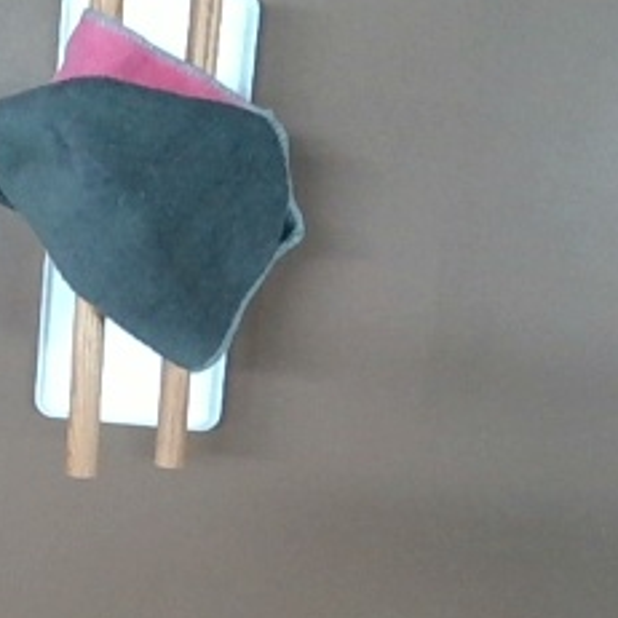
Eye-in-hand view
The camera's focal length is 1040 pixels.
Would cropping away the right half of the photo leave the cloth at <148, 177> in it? yes
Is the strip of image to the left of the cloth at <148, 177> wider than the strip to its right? no
